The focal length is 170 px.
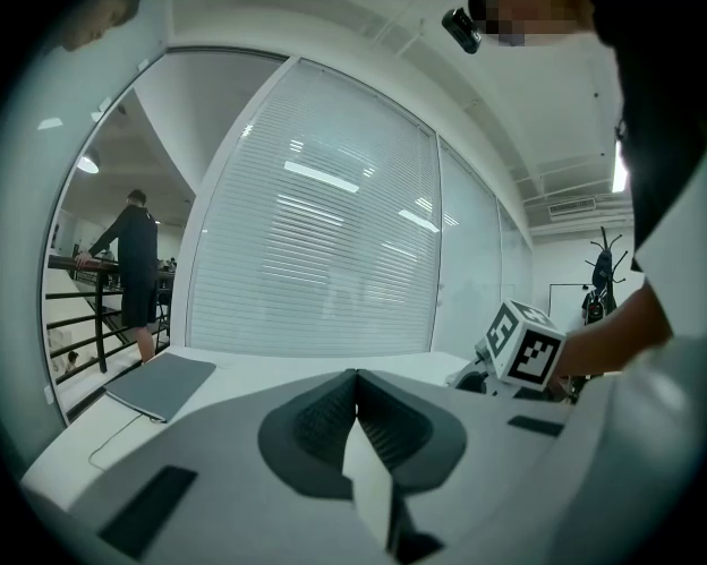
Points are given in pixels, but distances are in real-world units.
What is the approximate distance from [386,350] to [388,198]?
711 millimetres

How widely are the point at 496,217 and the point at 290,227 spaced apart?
195.3cm

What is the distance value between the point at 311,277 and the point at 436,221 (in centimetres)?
78.3

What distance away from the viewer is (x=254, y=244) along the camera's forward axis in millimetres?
516

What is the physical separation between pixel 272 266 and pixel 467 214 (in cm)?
133.6

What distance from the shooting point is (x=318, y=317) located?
0.610m

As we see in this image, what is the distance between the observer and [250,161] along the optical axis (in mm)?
498

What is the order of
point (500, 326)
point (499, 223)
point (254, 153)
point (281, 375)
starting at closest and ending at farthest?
point (500, 326)
point (281, 375)
point (254, 153)
point (499, 223)

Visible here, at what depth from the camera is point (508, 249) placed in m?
1.502

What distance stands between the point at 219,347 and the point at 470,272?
4.719 ft

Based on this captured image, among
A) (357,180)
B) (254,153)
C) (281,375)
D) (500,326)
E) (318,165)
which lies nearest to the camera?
(500,326)

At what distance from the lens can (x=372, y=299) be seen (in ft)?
2.324

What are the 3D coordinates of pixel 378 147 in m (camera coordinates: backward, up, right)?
(-0.752, 0.703, 0.132)

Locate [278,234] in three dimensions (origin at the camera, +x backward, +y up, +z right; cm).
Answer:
(-55.2, 16.5, -26.0)

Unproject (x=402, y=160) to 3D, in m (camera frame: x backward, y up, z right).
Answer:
(-0.820, 0.686, 0.275)

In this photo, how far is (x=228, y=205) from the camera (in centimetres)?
47.3

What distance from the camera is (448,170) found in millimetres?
1031

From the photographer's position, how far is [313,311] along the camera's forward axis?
0.602 meters

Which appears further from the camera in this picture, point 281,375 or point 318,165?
point 318,165

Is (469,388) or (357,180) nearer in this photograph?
(469,388)

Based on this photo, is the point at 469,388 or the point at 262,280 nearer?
the point at 469,388

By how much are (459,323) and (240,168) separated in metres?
1.385

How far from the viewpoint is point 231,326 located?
0.478 meters
